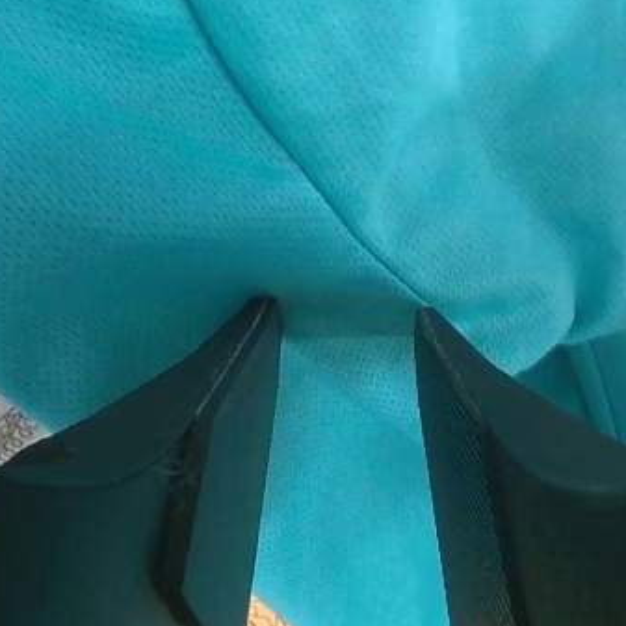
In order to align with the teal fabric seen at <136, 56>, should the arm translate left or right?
left

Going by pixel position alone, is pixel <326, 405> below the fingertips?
yes

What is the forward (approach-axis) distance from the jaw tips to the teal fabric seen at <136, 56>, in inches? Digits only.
0.6

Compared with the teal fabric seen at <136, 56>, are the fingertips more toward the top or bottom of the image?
bottom

